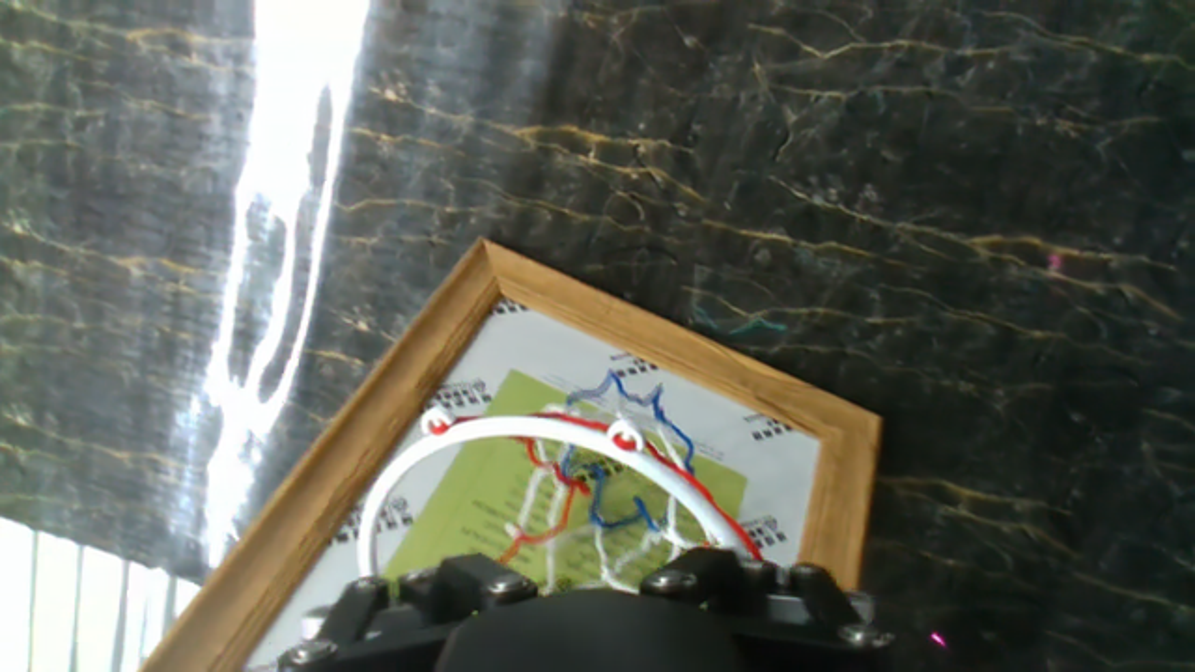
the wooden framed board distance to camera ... 0.47m
